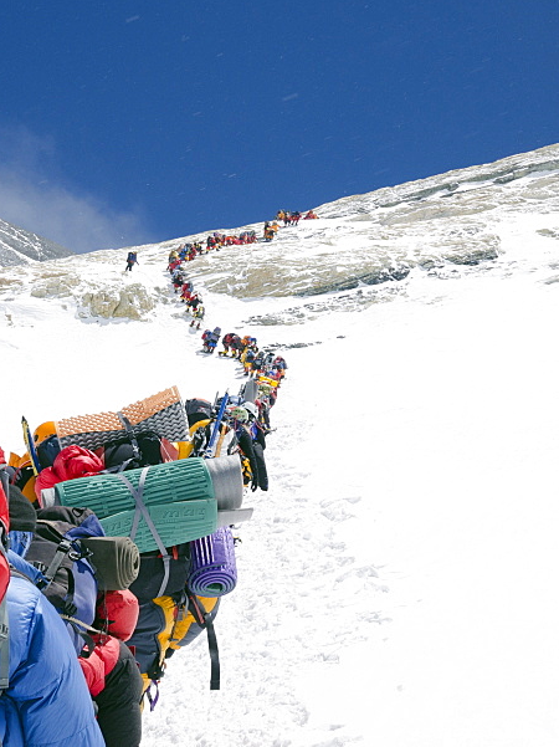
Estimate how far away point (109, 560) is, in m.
3.027
